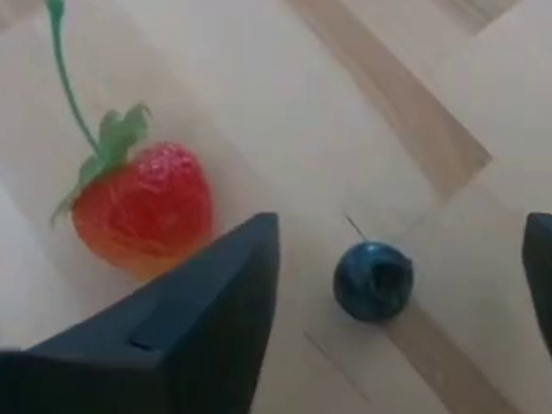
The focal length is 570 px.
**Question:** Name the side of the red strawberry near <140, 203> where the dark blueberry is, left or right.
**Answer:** right

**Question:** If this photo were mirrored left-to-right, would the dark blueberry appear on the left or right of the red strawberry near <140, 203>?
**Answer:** left

